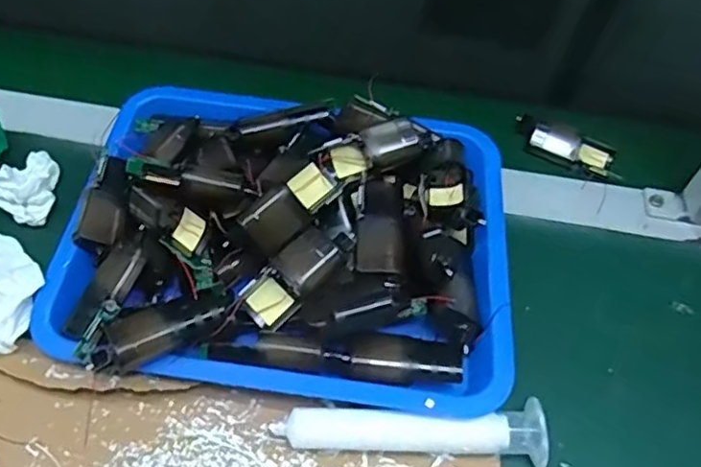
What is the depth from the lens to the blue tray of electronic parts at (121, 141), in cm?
48.1
